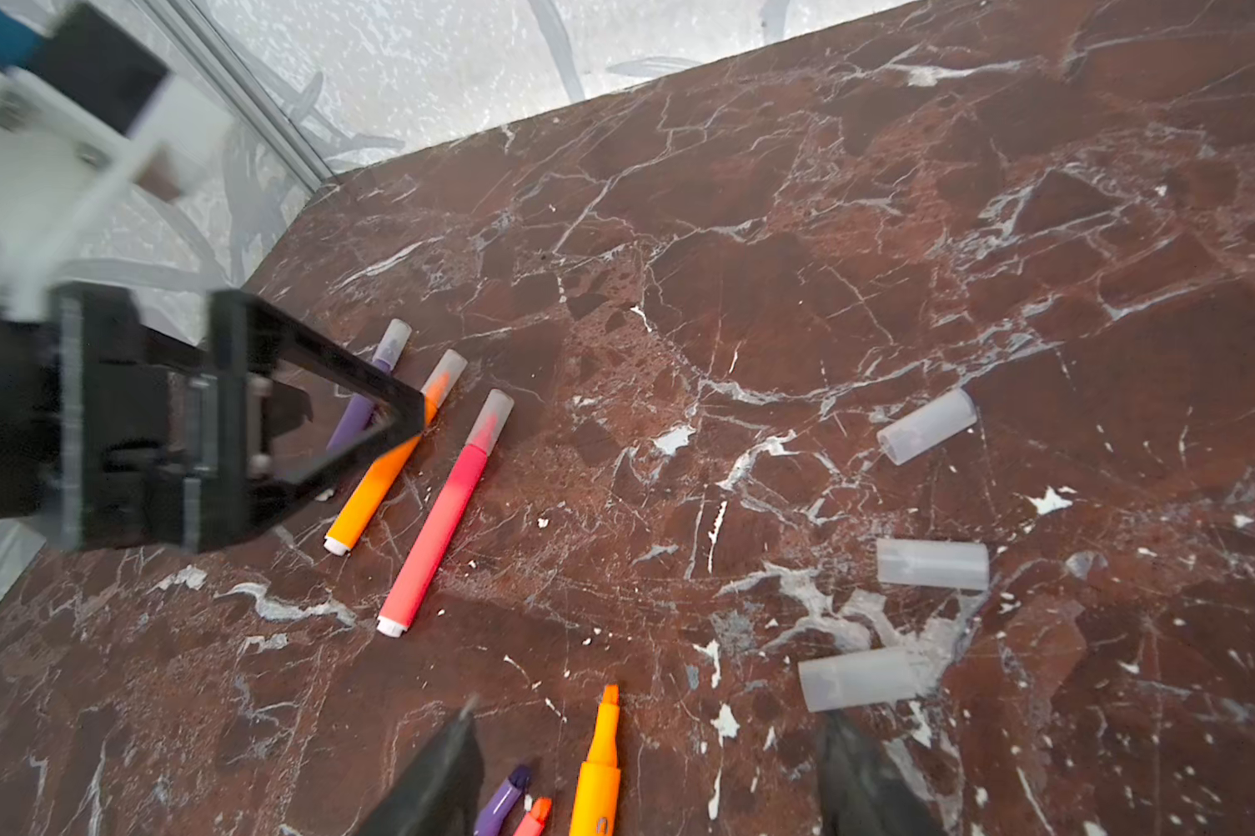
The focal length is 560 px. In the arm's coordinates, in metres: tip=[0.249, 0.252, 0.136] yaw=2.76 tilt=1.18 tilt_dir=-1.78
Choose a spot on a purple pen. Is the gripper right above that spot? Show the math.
Purple pen: pixel (489, 821)
Where the gripper would land: (792, 818)
Gap right in the picture ≈ -0.013 m
Gap up in the picture ≈ -0.013 m
Picture right, in the arm's axes = (cos(yaw), sin(yaw)) = (cos(2.76), sin(2.76)) = (-0.928, 0.372)
Picture up, in the arm's axes = (-sin(yaw), cos(yaw)) = (-0.372, -0.928)
Move = gap right * picture right + gap up * picture up = -0.013 * (-0.928, 0.372) + (-0.013) * (-0.372, -0.928) = (0.017, 0.007) m
Target = tip + move = (0.249, 0.252) + (0.017, 0.007) = (0.266, 0.259) m
Distance to move = sqrt(0.017^2 + 0.007^2) = 0.018 m
Lined up (within 0.02 m)? 0.018 < 0.02, so yes
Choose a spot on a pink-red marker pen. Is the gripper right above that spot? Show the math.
Pink-red marker pen: pixel (401, 606)
Where the gripper would land: (792, 818)
Gap right in the picture ≈ -0.175 m
Gap up in the picture ≈ 0.085 m
Picture right, in the arm's axes = (cos(yaw), sin(yaw)) = (cos(2.76), sin(2.76)) = (-0.928, 0.372)
Picture up, in the arm's axes = (-sin(yaw), cos(yaw)) = (-0.372, -0.928)
Move = gap right * picture right + gap up * picture up = -0.175 * (-0.928, 0.372) + 0.085 * (-0.372, -0.928) = (0.131, -0.144) m
Target = tip + move = (0.249, 0.252) + (0.131, -0.144) = (0.380, 0.108) m
Distance to move = sqrt(0.131^2 + (-0.144)^2) = 0.195 m
Lined up (within 0.02 m)? 0.195 >= 0.02, so no
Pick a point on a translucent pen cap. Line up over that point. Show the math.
Translucent pen cap: pixel (495, 412)
Where the gripper would land: (792, 818)
Gap right in the picture ≈ -0.139 m
Gap up in the picture ≈ 0.189 m
Picture right, in the arm's axes = (cos(yaw), sin(yaw)) = (cos(2.76), sin(2.76)) = (-0.928, 0.372)
Picture up, in the arm's axes = (-sin(yaw), cos(yaw)) = (-0.372, -0.928)
Move = gap right * picture right + gap up * picture up = -0.139 * (-0.928, 0.372) + 0.189 * (-0.372, -0.928) = (0.059, -0.227) m
Target = tip + move = (0.249, 0.252) + (0.059, -0.227) = (0.308, 0.025) m
Distance to move = sqrt(0.059^2 + (-0.227)^2) = 0.235 m
Already lined up (within 0.02 m)? 0.235 >= 0.02, so no
